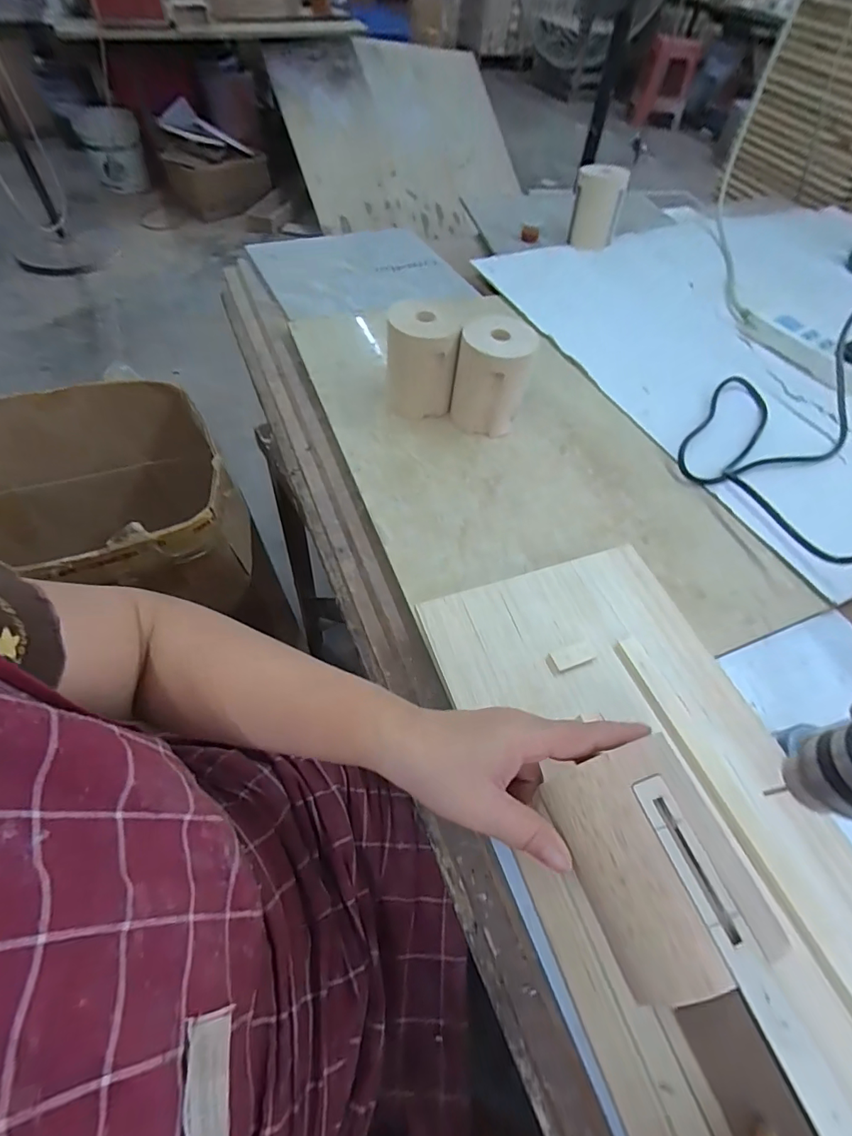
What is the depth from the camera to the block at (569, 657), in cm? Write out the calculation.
Edge pixels: (550, 666), (594, 649)
Physical size parallel to the image plane ≈ 3.6 cm
Size in the image = √((594 − 550)² + (666 − 649)²) = 47 px
Focal length ≈ 470 px
Distance from the camera = focal length × physical size ÷ size in the image = 470 × 3.6 ÷ 47 = 36.0 cm
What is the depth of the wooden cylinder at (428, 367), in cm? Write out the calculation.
Edge pixels: (422, 302), (422, 419)
Physical size parallel to the image plane ≈ 13.0 cm
Size in the image = 419 − 302 = 117 px
Distance from the camera = focal length × physical size ÷ size in the image = 470 × 13.0 ÷ 117 = 52.2 cm
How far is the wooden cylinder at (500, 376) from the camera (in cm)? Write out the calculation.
Edge pixels: (506, 314), (477, 434)
Physical size parallel to the image plane ≈ 13.5 cm
Size in the image = √((506 − 477)² + (434 − 314)²) = 123 px
Distance from the camera = focal length × physical size ÷ size in the image = 470 × 13.5 ÷ 123 = 51.6 cm
